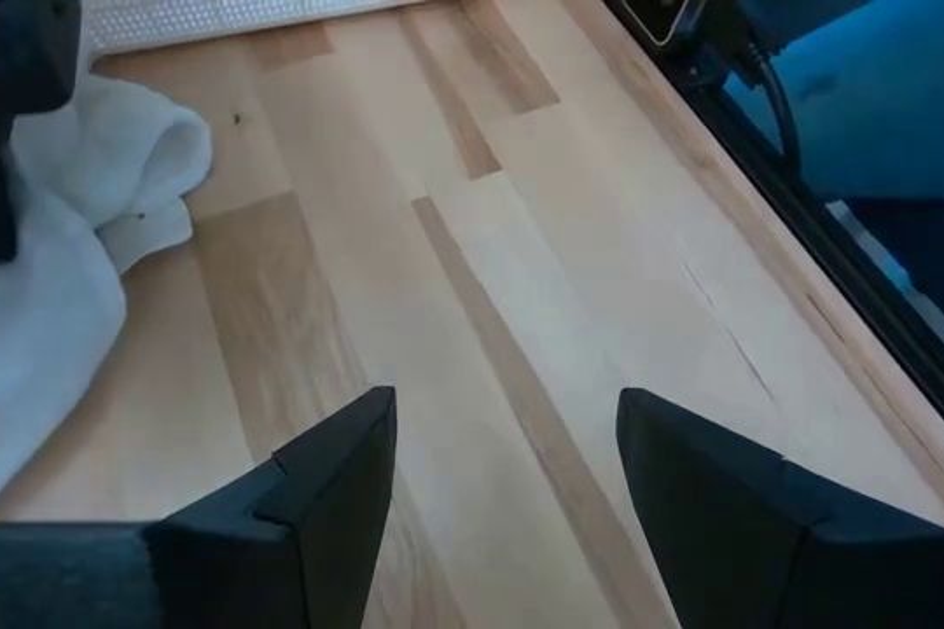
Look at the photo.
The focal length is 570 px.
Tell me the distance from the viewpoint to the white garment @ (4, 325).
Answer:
About 7.3 inches.
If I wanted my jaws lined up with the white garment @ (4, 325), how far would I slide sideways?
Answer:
Left: 6.3 inches.
